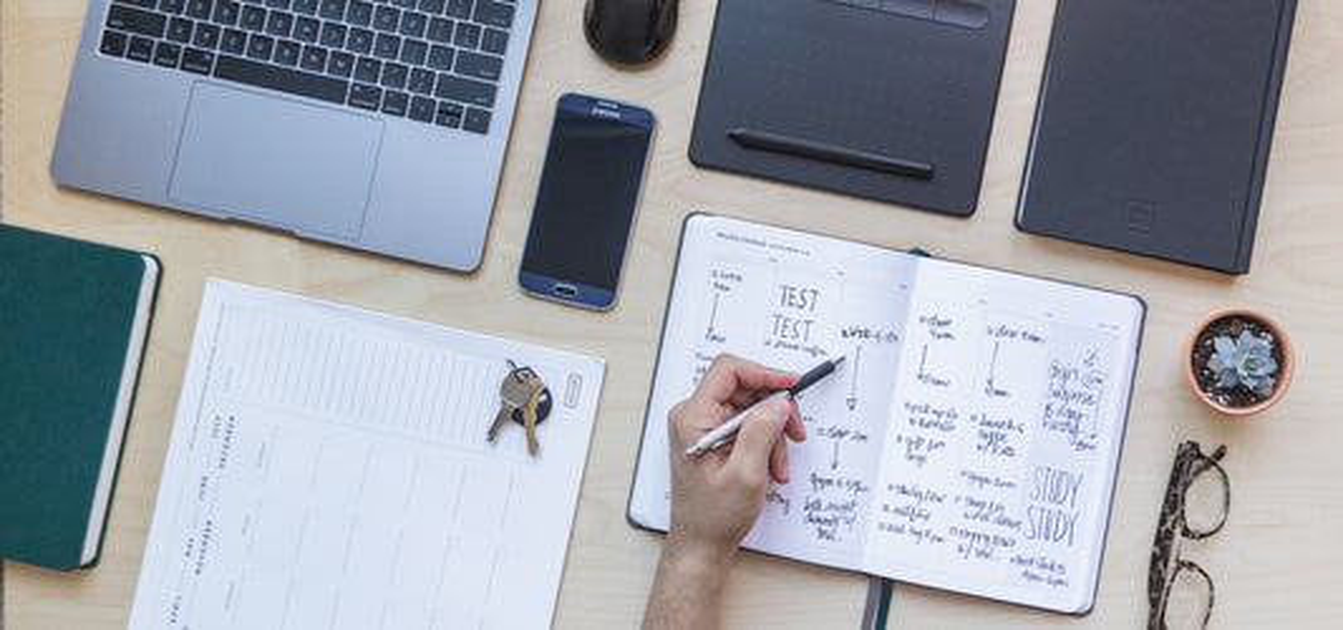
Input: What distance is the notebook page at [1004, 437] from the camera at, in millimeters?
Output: 880 mm
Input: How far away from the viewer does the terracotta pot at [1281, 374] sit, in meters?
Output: 0.855 m
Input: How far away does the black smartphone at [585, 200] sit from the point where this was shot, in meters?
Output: 0.885 m
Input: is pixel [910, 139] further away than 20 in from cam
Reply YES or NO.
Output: YES
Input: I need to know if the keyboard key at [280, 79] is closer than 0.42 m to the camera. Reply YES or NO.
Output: NO
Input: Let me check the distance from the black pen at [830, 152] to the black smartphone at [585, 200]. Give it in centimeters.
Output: 16.9 cm
